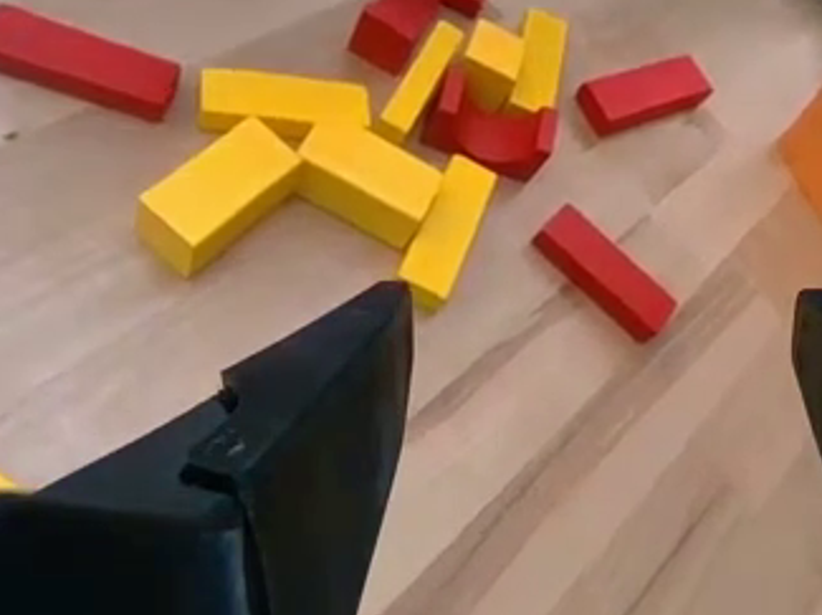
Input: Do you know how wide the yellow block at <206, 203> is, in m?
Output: 0.034 m wide.
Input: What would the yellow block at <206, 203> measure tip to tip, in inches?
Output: I'd put the yellow block at <206, 203> at 2.6 in.
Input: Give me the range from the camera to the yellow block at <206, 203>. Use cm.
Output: I'd estimate 31.9 cm.
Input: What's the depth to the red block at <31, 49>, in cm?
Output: About 33.4 cm.
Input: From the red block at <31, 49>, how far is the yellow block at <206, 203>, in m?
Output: My estimate is 0.101 m.
